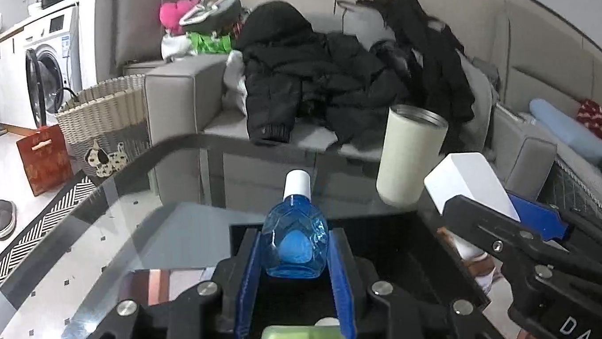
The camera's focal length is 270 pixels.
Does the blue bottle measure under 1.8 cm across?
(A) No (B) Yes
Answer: (A)
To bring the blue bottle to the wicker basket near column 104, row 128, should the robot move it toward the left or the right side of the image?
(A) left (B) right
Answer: (A)
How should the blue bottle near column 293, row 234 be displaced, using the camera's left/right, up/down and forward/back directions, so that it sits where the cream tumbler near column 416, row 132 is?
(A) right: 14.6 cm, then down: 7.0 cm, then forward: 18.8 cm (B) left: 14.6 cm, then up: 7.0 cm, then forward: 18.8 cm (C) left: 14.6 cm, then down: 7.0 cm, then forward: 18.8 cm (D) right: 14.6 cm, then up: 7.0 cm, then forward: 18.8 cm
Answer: (D)
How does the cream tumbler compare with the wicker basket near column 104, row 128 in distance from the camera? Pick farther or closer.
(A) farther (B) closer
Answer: (B)
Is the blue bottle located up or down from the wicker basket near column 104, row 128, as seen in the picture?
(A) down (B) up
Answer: (A)
